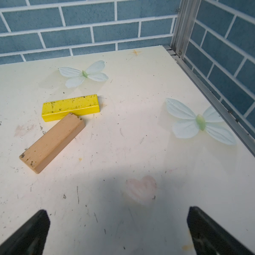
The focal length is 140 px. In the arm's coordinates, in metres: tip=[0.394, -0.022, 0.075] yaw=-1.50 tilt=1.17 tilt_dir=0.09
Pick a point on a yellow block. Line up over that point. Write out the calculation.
Yellow block: at (70, 107)
Spot straight below the gripper: (117, 230)
Error right in the image ≈ -0.074 m
Error up in the image ≈ 0.157 m
Image right, in the arm's axes = (cos(yaw), sin(yaw)) = (cos(-1.50), sin(-1.50)) = (0.071, -0.997)
Image up, in the arm's axes = (-sin(yaw), cos(yaw)) = (0.997, 0.071)
Move = error right × image right + error up × image up = -0.074 × (0.071, -0.997) + 0.157 × (0.997, 0.071) = (0.151, 0.085) m
Goal = tip + move = (0.394, -0.022) + (0.151, 0.085) = (0.545, 0.063) m
Distance to move = √(0.151² + 0.085²) = 0.173 m
Lined up already (within 0.02 m)? 0.173 ≥ 0.02, so no
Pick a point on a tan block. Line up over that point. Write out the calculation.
Tan block: at (52, 142)
Spot straight below the gripper: (117, 230)
Error right in the image ≈ -0.087 m
Error up in the image ≈ 0.091 m
Image right, in the arm's axes = (cos(yaw), sin(yaw)) = (cos(-1.50), sin(-1.50)) = (0.071, -0.997)
Image up, in the arm's axes = (-sin(yaw), cos(yaw)) = (0.997, 0.071)
Move = error right × image right + error up × image up = -0.087 × (0.071, -0.997) + 0.091 × (0.997, 0.071) = (0.085, 0.093) m
Goal = tip + move = (0.394, -0.022) + (0.085, 0.093) = (0.479, 0.071) m
Distance to move = √(0.085² + 0.093²) = 0.126 m
Lined up already (within 0.02 m)? 0.126 ≥ 0.02, so no
